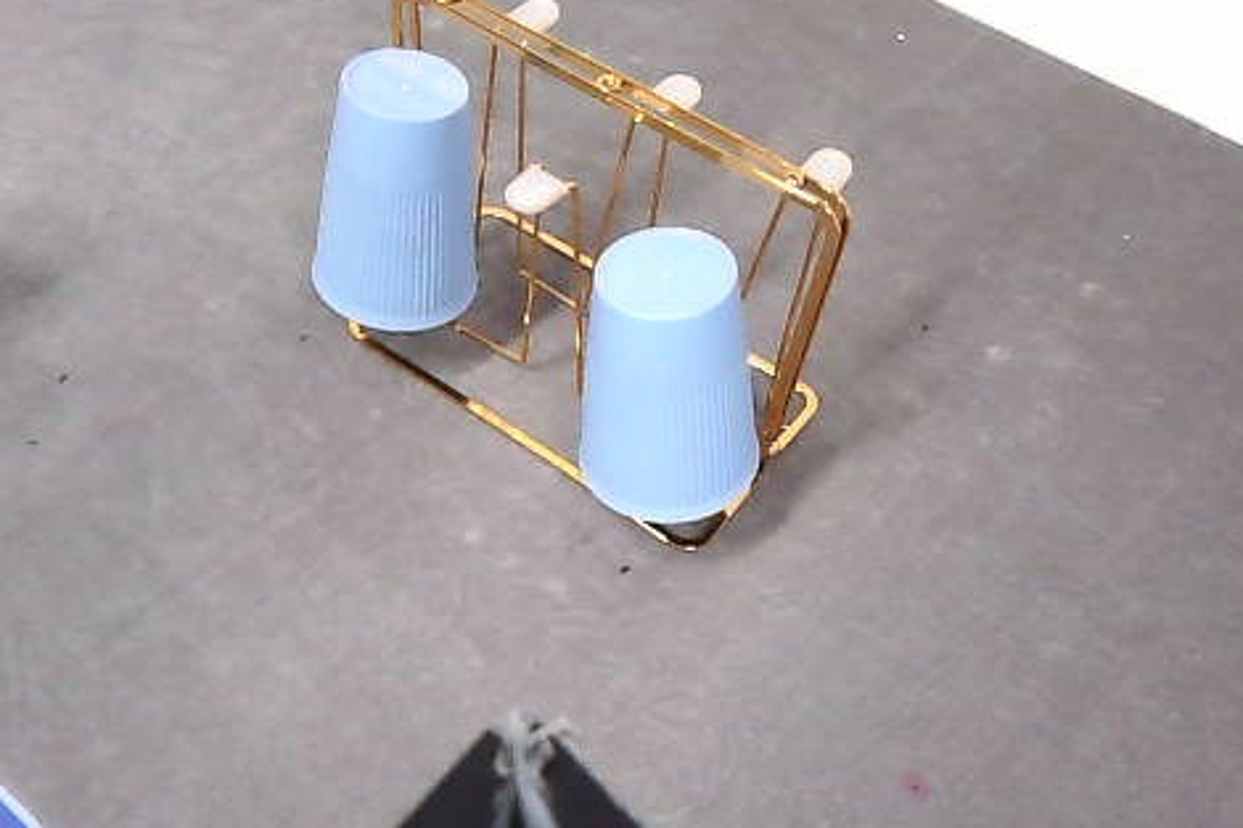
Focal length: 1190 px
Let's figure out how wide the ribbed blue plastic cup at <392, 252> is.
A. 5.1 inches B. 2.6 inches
B

